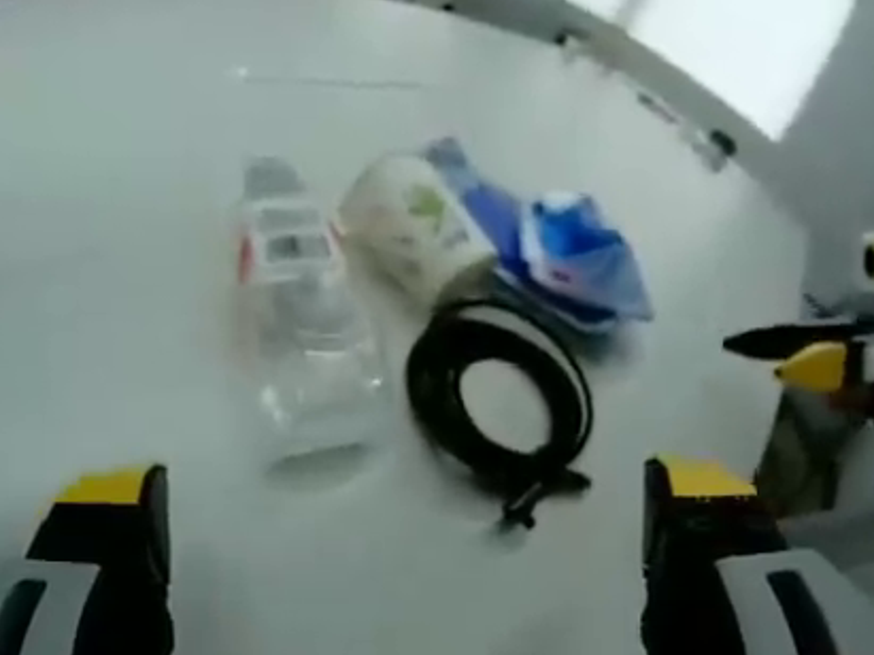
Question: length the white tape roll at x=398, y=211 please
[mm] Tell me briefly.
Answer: Maybe 88mm.

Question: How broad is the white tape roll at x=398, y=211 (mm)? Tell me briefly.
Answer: It measures about 59mm.

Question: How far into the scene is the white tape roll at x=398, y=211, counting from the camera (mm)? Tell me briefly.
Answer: It's about 251mm away.

